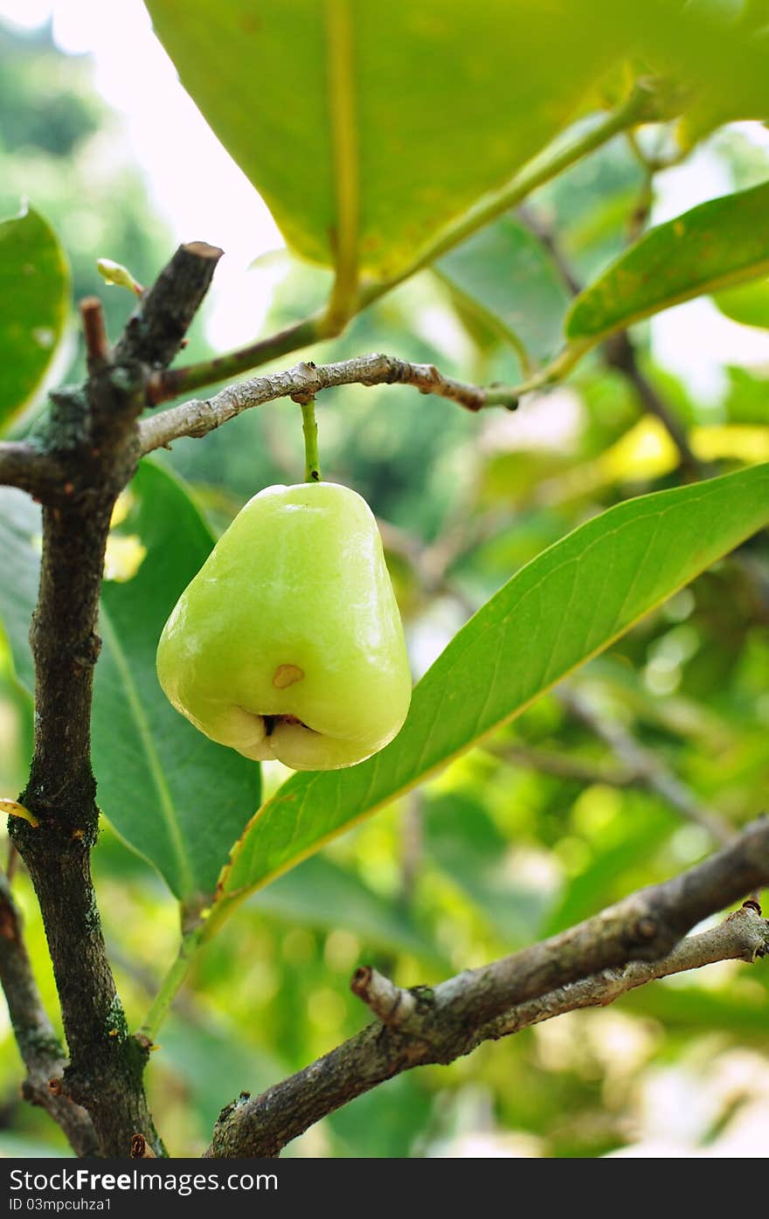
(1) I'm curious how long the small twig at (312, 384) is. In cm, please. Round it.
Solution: About 6 cm.
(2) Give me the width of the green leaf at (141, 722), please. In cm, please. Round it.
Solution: About 4 cm.
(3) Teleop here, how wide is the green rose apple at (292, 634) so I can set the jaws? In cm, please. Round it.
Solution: About 4 cm.
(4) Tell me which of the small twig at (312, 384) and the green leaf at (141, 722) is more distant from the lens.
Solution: The green leaf.
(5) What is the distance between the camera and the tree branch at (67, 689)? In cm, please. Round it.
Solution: About 26 cm.
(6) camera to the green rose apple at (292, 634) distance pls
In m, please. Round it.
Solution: About 0.29 m.
